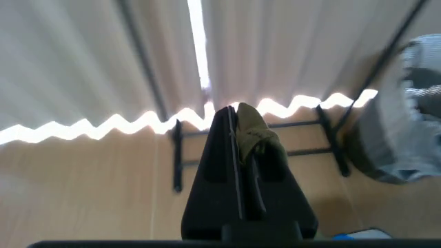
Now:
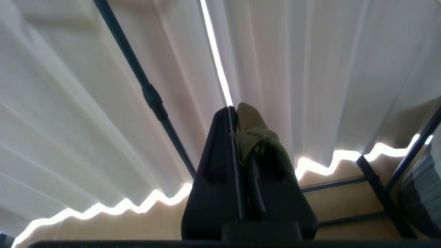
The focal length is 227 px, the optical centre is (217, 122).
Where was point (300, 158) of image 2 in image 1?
[262, 99]
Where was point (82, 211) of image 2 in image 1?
[29, 135]
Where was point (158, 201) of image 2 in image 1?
[114, 129]
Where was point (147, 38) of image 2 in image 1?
out of view
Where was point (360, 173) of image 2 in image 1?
[315, 117]
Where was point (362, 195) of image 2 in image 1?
[313, 135]
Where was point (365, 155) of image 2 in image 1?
[322, 102]
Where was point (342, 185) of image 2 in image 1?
[297, 126]
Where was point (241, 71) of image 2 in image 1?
out of view
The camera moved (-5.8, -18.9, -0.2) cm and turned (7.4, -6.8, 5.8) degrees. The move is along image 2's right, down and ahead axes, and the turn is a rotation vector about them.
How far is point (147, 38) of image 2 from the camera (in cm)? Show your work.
In image 1: out of view, so can't triangulate
Depth by eye ≈ 60.7 cm
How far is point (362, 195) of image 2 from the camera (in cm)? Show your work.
In image 1: (313, 135)
Lens distortion: small
Corrected for the turn = (313, 135) rotated by (-7.4, 6.8, -5.8) degrees = (351, 154)
Parallax in y = 154 - 195 = -41 px
Pixels from centre = 154 - 122 = 32 px
Depth = (focal length × move down - pixels from centre × move ahead) / parallax = (227 × (-18.9) - 32 × (-0.2)) / (-41) = (-4290.3 - (-6.4)) / (-41) = -4283.9 / (-41) = 104.5 cm
